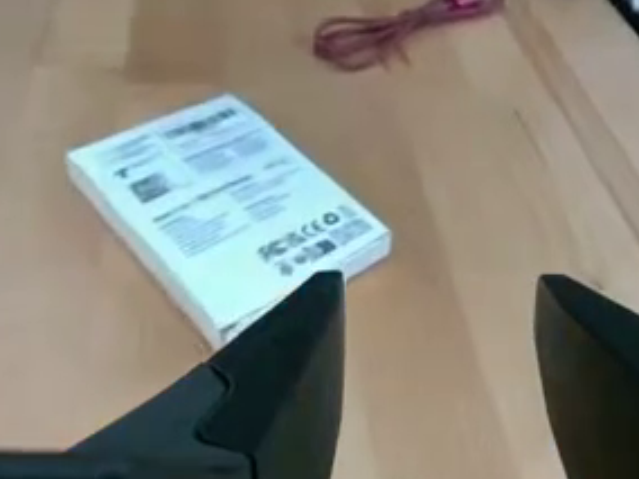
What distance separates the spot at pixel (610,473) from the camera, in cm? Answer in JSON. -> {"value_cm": 8.0}
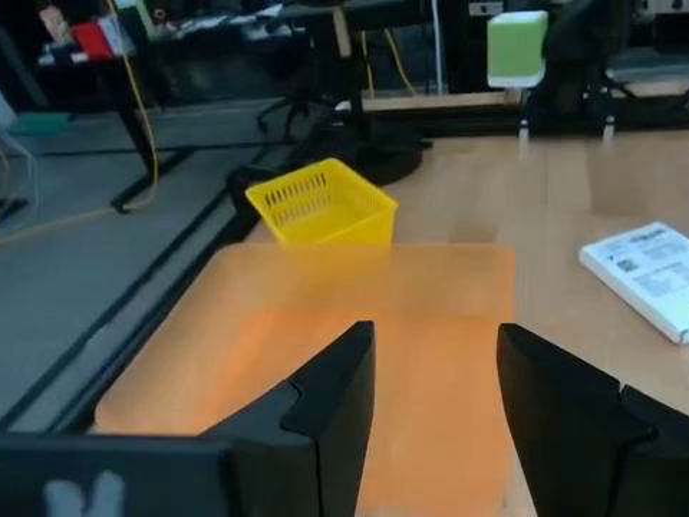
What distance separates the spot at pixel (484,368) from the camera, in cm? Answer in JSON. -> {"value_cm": 34.1}
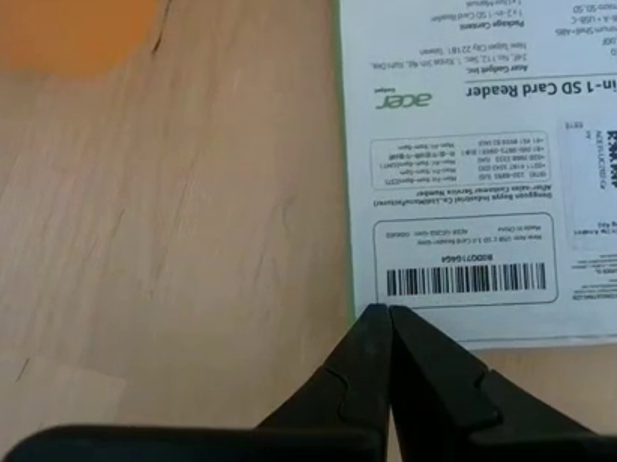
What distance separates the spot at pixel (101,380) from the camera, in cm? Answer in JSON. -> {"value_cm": 11.6}
